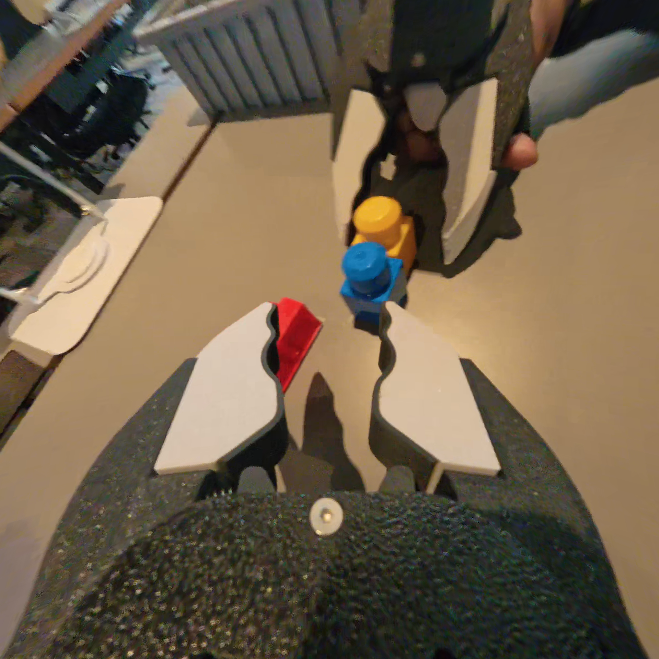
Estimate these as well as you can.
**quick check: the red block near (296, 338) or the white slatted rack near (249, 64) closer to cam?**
The red block

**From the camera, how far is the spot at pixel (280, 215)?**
Approx. 27.8 cm

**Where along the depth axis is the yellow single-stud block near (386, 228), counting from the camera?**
Approx. 15.9 cm

